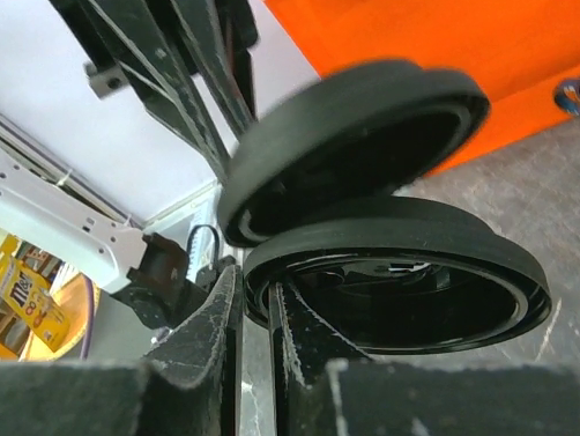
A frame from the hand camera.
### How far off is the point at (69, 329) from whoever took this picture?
Approximately 80.4cm.

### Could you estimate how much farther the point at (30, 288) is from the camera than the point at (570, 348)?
Approximately 42.4cm.

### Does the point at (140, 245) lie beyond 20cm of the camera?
Yes.

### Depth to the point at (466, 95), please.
Approximately 11.6cm.

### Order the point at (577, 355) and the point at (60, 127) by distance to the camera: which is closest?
The point at (577, 355).

